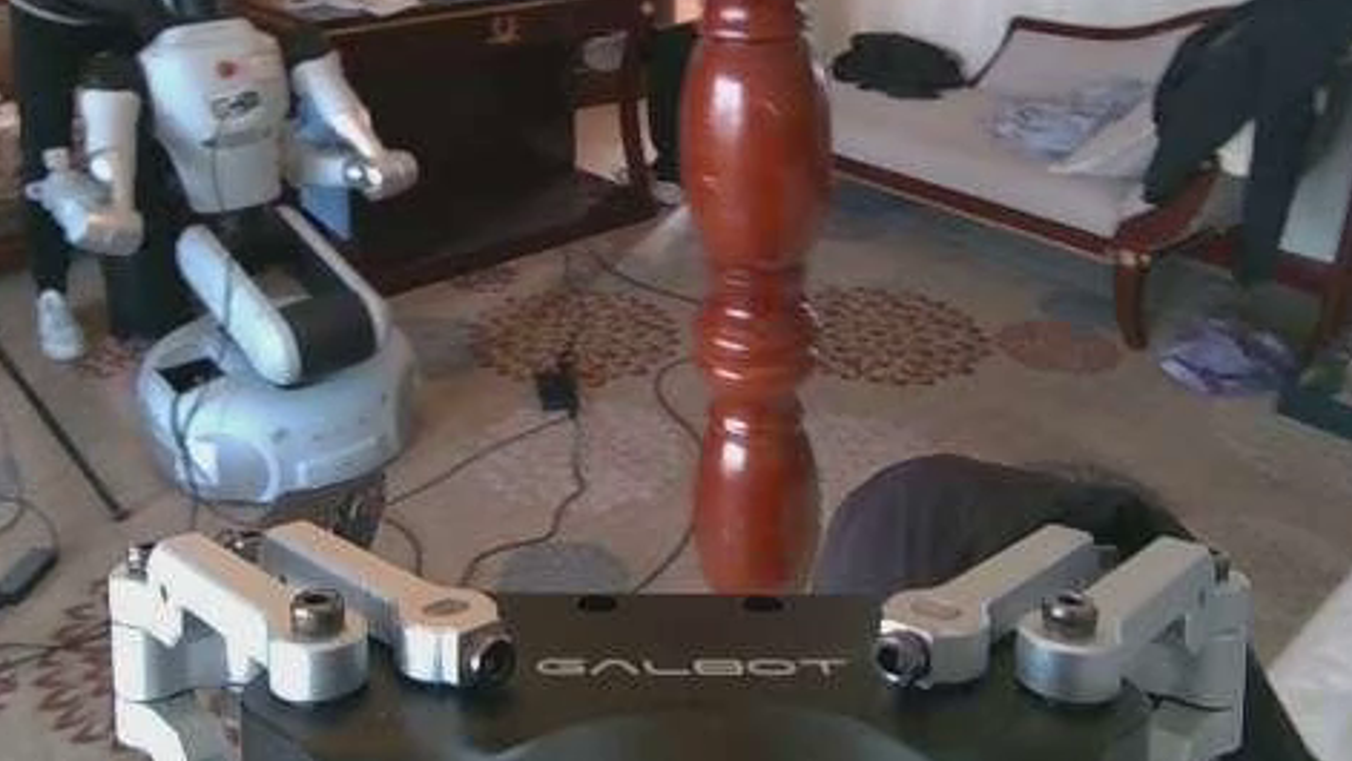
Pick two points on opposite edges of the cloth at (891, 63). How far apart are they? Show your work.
Actual span: about 40.2 cm
Endpoints: (848, 51), (961, 83)
Span in pixels = sqrt((961 - 848)^2 + (83 - 51)^2) = 117 px
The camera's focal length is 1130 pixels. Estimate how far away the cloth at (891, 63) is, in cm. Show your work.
Depth = focal length * actual span / span in pixels = 1130 * 40.2 / 117 = 388.3 cm
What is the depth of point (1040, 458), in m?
2.368
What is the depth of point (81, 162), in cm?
231.2
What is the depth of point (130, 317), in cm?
270.9
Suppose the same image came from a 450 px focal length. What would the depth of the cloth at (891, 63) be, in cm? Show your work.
Depth = focal length * actual span / span in pixels = 450 * 40.2 / 117 = 154.6 cm
